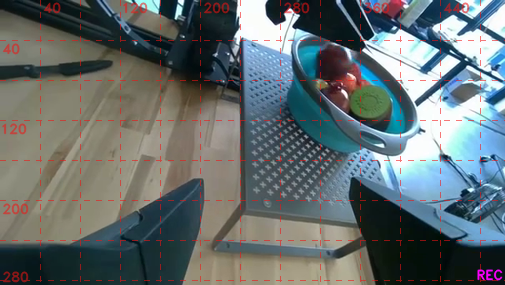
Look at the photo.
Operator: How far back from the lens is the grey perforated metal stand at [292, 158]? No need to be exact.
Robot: 317 millimetres
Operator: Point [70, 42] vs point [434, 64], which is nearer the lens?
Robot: point [70, 42]
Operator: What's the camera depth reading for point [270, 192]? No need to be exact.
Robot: 275 millimetres
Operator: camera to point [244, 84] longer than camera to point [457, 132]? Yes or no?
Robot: no
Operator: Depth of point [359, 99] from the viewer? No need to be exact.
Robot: 319 millimetres
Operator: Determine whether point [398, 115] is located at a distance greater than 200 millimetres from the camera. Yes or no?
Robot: yes
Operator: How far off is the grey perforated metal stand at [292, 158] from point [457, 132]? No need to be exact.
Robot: 3757 millimetres
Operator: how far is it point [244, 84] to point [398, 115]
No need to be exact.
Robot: 224 millimetres
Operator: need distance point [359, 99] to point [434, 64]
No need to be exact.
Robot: 4214 millimetres
